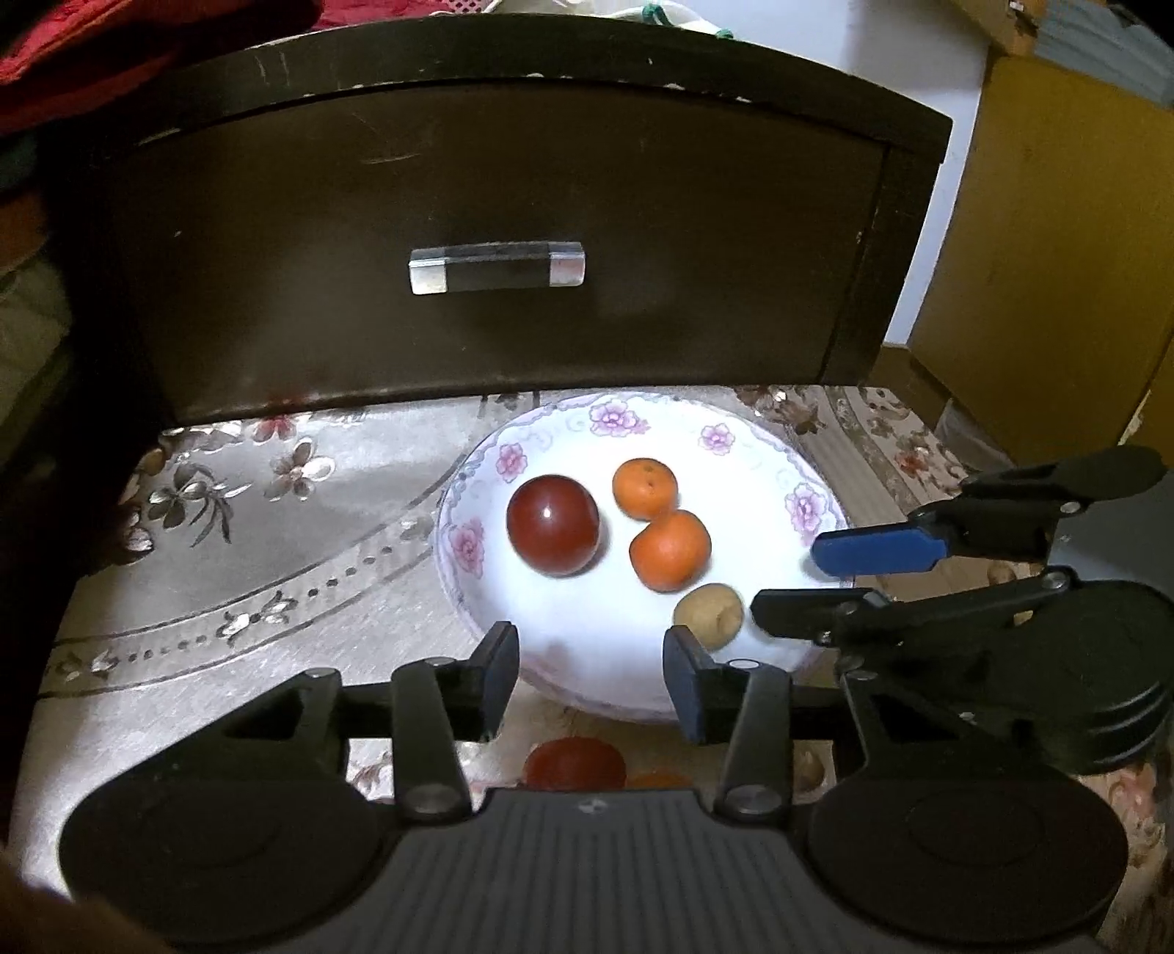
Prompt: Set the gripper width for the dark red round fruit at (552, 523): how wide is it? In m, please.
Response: 0.040 meters

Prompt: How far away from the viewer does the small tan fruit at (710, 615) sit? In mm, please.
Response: 205 millimeters

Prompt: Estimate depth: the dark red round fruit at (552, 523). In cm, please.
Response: 22.0 centimeters

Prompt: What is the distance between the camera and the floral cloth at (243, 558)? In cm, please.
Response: 23.4 centimeters

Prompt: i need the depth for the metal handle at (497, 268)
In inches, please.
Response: 10.0 inches

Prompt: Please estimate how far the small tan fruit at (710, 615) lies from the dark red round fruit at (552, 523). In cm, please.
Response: 7.2 centimeters

